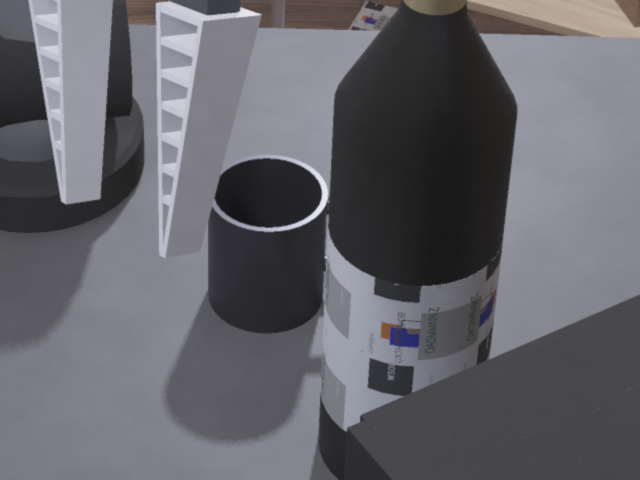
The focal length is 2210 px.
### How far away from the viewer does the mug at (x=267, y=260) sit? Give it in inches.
48.7 inches

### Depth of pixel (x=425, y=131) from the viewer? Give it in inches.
40.3 inches

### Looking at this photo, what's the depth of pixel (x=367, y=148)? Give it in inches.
40.7 inches

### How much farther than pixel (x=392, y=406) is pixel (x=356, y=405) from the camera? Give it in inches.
11.4 inches

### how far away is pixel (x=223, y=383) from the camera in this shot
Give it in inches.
48.9 inches

